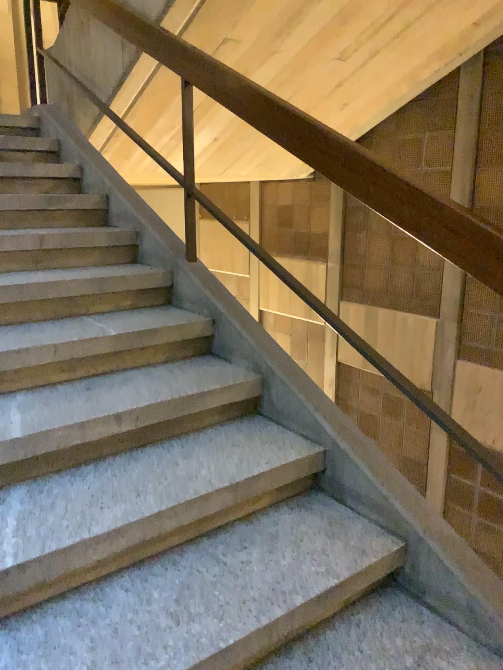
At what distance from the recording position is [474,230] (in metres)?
1.35

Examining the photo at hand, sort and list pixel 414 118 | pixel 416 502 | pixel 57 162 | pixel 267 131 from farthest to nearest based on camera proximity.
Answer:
pixel 414 118 → pixel 57 162 → pixel 267 131 → pixel 416 502

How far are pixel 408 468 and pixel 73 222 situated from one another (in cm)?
335

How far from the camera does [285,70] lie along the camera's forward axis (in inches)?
128

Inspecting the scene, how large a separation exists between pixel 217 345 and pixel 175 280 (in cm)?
38

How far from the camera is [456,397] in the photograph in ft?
13.6

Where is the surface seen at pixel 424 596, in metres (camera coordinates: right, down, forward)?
(0.47, 0.73, 1.52)

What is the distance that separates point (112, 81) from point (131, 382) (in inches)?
78.6

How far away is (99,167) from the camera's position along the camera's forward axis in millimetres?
2943

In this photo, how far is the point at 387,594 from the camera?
1574 mm

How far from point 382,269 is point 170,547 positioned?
3609 millimetres

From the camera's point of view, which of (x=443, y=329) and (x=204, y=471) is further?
(x=443, y=329)

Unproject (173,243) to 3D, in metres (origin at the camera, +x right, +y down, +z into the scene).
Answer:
(-0.34, -0.37, 2.43)

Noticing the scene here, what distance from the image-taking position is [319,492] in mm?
1799

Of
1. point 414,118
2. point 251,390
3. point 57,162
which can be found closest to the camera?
point 251,390

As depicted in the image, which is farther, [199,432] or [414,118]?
[414,118]

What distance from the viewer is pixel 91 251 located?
8.30 ft

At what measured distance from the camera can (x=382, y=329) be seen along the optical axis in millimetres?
4750

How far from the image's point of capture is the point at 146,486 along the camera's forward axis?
151 centimetres

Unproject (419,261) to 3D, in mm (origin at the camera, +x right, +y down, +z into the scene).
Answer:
(1315, -514, 4348)

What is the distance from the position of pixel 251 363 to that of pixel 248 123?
83cm

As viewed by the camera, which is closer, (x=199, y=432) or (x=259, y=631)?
(x=259, y=631)

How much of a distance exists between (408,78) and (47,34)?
2333 mm
